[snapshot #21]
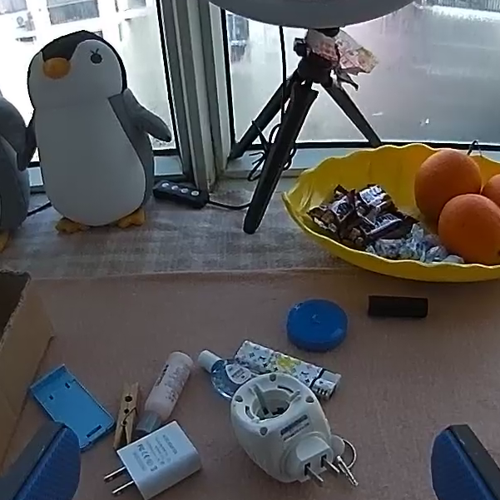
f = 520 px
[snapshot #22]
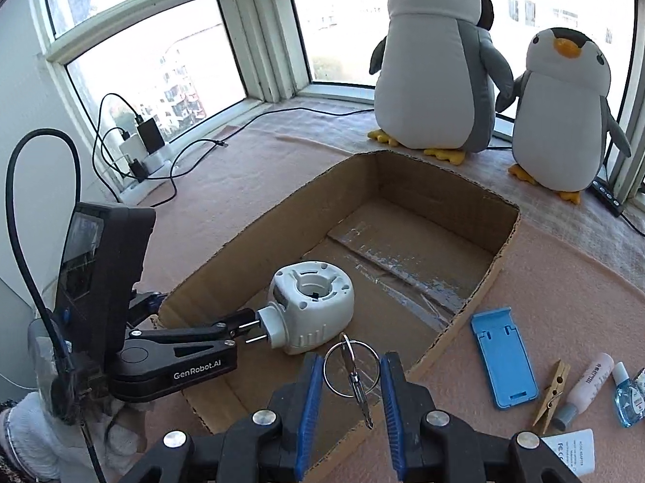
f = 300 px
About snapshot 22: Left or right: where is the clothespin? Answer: right
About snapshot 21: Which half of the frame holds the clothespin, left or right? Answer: left
